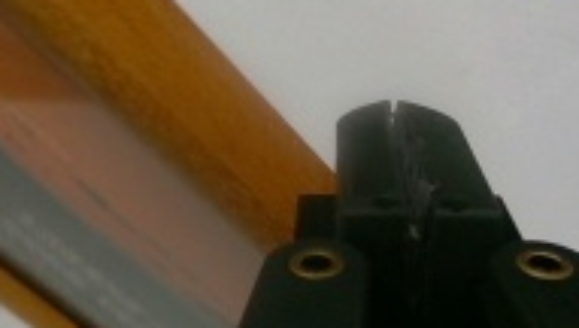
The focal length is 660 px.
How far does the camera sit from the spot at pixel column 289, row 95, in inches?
13 in
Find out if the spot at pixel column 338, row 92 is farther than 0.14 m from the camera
yes
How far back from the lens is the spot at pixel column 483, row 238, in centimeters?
8 cm
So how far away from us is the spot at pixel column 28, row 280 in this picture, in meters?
0.16 m
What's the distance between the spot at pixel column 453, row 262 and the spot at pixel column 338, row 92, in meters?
0.26 m
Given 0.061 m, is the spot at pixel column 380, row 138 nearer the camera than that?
no
